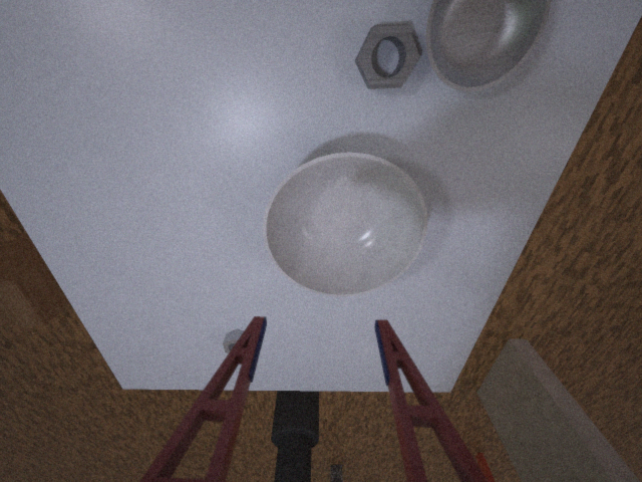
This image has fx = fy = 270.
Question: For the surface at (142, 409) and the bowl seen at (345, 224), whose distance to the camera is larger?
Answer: surface at (142, 409)

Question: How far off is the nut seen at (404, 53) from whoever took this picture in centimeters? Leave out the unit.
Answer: 19.4

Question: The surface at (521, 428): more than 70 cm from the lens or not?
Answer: Yes

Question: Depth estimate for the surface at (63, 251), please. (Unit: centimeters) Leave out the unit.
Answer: 29.9

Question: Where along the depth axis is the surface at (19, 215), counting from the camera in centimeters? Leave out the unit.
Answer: 27.6

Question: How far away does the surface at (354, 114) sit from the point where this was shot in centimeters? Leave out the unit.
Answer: 23.0

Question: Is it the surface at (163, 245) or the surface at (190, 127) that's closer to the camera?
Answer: surface at (190, 127)

